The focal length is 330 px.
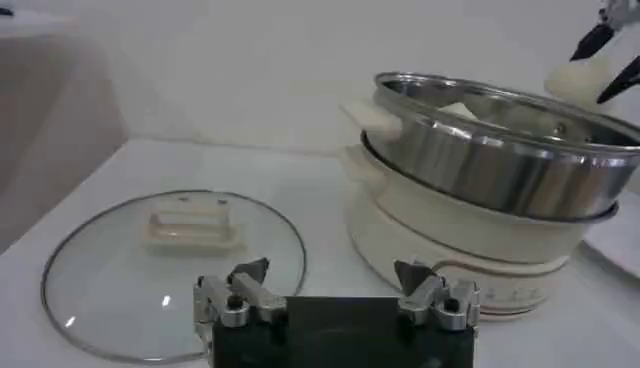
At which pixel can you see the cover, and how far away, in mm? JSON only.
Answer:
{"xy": [110, 289], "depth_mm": 344}

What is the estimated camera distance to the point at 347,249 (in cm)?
46.0

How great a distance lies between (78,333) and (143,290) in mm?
65

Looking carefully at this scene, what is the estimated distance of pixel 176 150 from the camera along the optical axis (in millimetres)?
652

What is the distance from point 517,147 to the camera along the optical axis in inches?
11.03

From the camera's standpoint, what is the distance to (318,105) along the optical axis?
2.183 feet

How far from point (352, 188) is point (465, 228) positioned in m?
0.297

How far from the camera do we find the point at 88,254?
38.0cm

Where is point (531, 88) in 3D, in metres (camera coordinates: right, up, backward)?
(0.445, 0.200, -0.682)

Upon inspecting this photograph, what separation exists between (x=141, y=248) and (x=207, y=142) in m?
0.334

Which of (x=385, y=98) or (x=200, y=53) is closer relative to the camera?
(x=385, y=98)

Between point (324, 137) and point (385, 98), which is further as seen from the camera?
point (324, 137)

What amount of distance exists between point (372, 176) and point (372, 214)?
59mm

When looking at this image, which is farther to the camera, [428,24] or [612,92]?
[428,24]

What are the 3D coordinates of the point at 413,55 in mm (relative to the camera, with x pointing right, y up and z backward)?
(183, 247, -630)

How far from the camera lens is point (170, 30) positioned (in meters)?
0.583

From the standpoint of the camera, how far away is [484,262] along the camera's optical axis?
1.114 ft

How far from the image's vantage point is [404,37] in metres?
0.615
